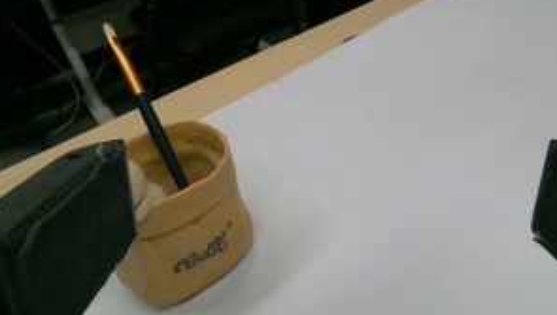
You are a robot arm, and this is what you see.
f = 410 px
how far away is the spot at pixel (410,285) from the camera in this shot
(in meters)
0.230 m.

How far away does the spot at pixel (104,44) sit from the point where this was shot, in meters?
Roughly 1.570 m.

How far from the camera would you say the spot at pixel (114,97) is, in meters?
I'd estimate 1.792 m.

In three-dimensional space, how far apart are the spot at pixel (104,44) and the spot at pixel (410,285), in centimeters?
Around 160.2 cm.

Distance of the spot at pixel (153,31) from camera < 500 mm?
No.

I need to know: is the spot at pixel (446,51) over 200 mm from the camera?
Yes.

